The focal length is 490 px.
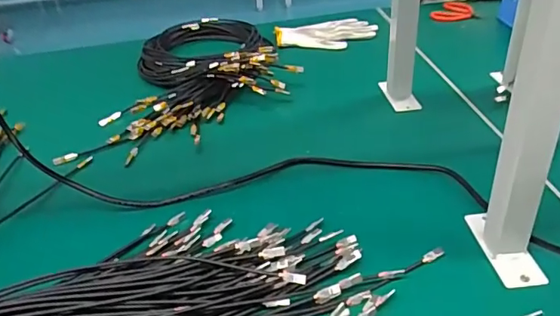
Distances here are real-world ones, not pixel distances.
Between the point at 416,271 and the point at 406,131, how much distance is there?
0.304m

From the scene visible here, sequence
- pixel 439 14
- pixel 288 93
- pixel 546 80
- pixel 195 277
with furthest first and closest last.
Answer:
pixel 439 14, pixel 288 93, pixel 195 277, pixel 546 80

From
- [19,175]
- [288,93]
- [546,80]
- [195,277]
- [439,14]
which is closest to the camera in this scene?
[546,80]

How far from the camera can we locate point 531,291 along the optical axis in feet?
1.425

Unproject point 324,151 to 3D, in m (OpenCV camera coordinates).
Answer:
(0.063, -0.009, 0.707)

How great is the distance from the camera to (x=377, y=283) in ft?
1.470

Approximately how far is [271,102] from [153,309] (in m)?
0.405

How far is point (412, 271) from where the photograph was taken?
45.9 cm

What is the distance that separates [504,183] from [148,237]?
36.5 centimetres

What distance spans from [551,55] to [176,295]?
1.193ft

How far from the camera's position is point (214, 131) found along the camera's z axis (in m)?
0.723

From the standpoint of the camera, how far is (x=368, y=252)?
1.575 feet

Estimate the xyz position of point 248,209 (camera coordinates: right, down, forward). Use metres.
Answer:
(-0.035, 0.057, 0.556)

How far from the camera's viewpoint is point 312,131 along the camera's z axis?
0.729m

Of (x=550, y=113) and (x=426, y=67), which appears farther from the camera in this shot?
(x=426, y=67)

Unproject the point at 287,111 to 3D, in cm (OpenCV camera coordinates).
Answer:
(1.2, -7.1, 75.2)

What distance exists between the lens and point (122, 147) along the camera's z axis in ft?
2.321

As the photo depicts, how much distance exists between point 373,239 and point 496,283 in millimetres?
118

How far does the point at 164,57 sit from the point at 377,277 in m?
0.642

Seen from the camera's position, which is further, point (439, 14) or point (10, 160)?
point (439, 14)

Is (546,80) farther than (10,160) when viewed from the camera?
No

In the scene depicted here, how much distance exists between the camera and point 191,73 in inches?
33.25

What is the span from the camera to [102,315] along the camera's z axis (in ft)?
1.416
